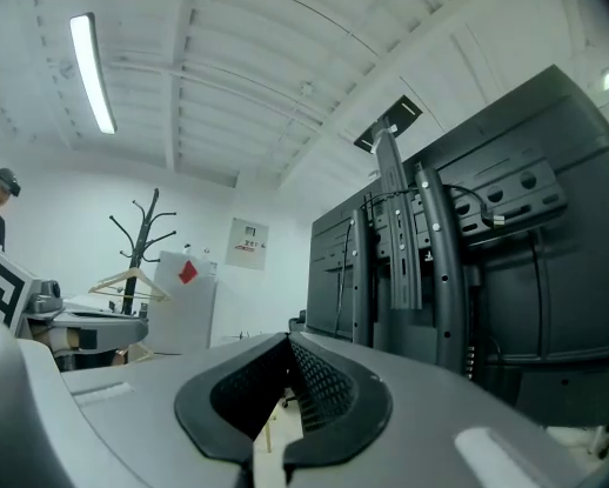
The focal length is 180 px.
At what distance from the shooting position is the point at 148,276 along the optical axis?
4.860 feet

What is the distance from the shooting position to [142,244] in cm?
71.3

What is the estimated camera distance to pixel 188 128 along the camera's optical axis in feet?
5.106

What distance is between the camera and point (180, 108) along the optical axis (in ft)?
4.272

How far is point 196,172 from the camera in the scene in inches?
82.09

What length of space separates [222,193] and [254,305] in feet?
4.976

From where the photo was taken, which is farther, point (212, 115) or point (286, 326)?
point (286, 326)

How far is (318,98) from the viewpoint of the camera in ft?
4.436

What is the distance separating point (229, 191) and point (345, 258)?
219.2cm

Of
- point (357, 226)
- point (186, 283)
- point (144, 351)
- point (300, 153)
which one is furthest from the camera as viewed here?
point (300, 153)

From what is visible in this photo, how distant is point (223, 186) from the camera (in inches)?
88.02

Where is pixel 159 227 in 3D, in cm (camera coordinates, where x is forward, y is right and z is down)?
(165.4, -166.2, -20.0)

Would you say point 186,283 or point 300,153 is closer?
point 186,283

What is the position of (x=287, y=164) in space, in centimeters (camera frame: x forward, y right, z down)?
(220.8, -21.2, -105.3)

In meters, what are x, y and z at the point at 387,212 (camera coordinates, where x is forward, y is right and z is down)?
(0.446, 0.218, -0.083)

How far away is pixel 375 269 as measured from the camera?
470mm

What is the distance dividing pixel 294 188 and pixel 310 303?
2.172m

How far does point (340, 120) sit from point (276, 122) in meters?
0.653

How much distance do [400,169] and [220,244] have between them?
6.557ft

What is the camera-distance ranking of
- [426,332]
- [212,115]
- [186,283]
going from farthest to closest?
[212,115]
[186,283]
[426,332]

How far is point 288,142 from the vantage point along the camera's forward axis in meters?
1.869

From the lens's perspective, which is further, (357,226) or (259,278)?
(259,278)

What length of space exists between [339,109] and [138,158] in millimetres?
2562
